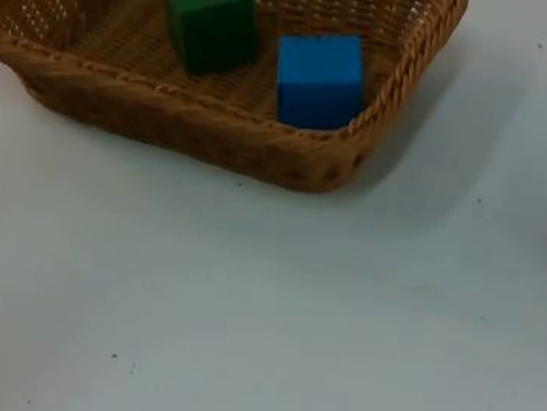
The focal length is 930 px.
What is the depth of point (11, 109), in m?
0.642
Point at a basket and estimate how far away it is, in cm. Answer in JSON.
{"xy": [72, 16], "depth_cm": 67.4}
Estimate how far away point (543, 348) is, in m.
0.484
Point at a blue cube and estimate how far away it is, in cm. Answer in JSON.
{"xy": [320, 68], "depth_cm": 54.8}
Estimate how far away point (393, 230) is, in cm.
54.6
